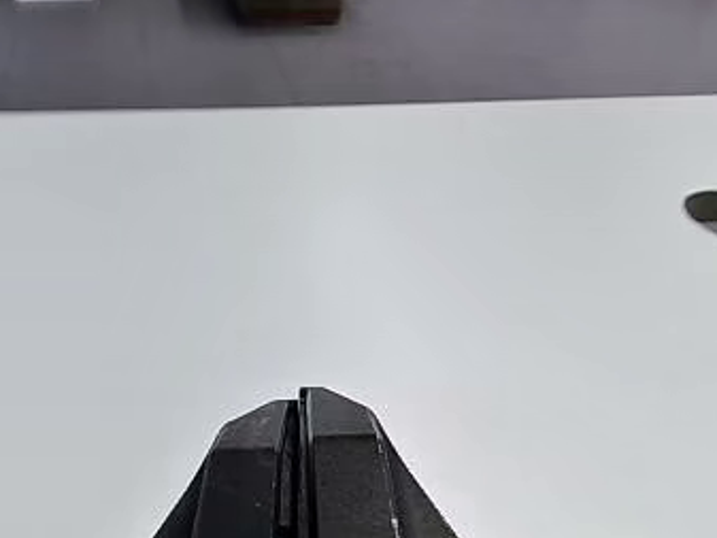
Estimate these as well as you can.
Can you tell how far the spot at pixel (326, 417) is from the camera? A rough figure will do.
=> Approximately 8 centimeters.
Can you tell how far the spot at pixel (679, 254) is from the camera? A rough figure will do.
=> Approximately 33 centimeters.
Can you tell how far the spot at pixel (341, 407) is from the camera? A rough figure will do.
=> Approximately 8 centimeters.
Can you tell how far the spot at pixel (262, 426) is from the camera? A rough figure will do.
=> Approximately 8 centimeters.
